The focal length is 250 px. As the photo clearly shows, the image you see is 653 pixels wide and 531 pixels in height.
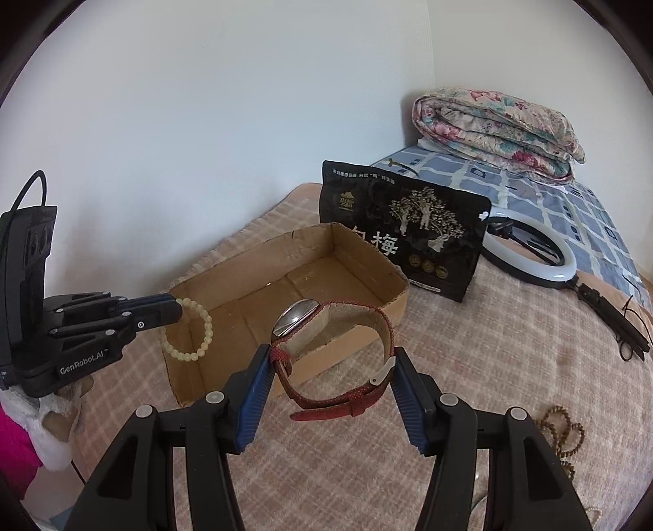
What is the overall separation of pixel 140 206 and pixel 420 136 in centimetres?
124.3

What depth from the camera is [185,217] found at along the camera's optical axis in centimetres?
38.9

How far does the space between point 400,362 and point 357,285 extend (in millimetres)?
242

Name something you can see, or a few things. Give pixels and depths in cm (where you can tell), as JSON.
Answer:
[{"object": "looped red watch", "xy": [335, 360], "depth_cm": 24.5}, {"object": "brown bead string", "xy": [565, 433]}, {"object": "cardboard box", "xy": [392, 286], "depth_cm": 28.2}]

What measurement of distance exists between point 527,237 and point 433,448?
0.551 m

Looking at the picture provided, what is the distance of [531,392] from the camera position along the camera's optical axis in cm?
19.3

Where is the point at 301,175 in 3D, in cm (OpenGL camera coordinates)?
(-6.6, 26.5, -58.0)

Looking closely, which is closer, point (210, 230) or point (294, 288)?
point (294, 288)

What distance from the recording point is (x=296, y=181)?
57.5 centimetres

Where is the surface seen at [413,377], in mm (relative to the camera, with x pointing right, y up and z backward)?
(31, -35, -84)

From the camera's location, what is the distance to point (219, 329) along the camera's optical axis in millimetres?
301

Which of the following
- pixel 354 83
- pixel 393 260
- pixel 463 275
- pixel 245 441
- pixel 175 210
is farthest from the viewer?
pixel 354 83

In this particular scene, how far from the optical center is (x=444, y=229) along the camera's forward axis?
0.884ft

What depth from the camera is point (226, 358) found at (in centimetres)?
26.9

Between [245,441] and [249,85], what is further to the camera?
[249,85]

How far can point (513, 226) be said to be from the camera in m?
0.428

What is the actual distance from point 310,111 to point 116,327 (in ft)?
1.969

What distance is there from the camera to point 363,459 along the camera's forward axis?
184mm
